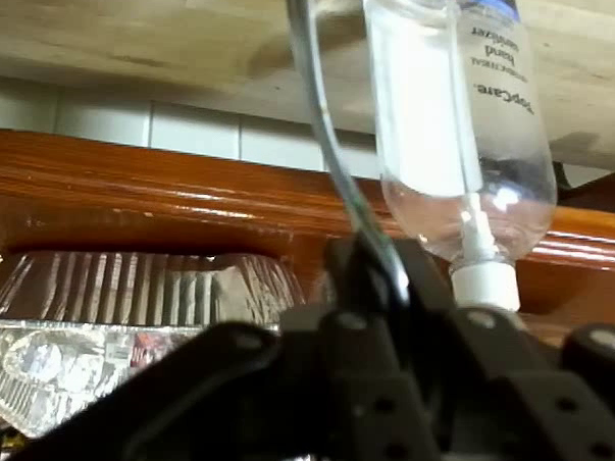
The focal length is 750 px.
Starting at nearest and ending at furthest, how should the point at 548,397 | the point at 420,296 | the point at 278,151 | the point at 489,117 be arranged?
the point at 548,397
the point at 420,296
the point at 489,117
the point at 278,151

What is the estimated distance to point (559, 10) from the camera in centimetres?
52.8

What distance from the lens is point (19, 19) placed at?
0.503 metres

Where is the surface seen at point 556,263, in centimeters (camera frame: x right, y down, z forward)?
(16.8, 2.2, 53.2)

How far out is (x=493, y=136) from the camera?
1.338 feet

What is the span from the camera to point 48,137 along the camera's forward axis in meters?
0.416

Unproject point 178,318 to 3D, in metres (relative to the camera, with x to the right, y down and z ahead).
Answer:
(-0.074, 0.051, 0.425)

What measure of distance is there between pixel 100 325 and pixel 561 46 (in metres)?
0.386

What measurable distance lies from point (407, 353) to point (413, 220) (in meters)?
0.273

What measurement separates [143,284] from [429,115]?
0.631 feet

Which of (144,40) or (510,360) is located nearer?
(510,360)

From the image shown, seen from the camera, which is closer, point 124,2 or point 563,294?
point 124,2

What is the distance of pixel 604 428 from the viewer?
9.7cm

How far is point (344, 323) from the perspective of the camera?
0.418ft

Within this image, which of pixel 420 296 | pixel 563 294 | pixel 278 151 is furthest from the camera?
pixel 278 151

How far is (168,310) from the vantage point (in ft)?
1.402

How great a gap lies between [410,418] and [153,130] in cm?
58.0

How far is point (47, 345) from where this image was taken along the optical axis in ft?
1.773

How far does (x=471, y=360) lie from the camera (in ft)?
0.386

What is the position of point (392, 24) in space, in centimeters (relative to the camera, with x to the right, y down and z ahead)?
(4.9, -12.1, 44.4)

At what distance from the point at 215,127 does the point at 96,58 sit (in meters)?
0.145

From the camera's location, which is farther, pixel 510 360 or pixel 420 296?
pixel 420 296

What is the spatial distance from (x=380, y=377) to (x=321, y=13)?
0.445 metres
